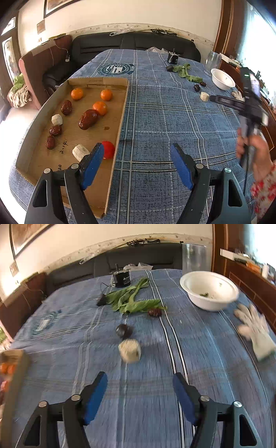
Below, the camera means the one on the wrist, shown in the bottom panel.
**In terms of distance from the camera, does point (46, 283) exceed the blue plaid tablecloth at (210, 363)?
a. Yes
b. No**
a

**Please determine whether point (43, 340) is closer to the camera than point (162, 356).
a. Yes
b. No**
b

**the depth at point (83, 341)?
a. 45.0 cm
b. 89.5 cm
c. 11.4 cm
d. 22.6 cm**
d

**is point (175, 371) closer than 9 cm to the camera
a. No
b. Yes**
a

**What's the camera depth reading for point (51, 322)?
a. 31.4 cm
b. 14.7 cm**
a

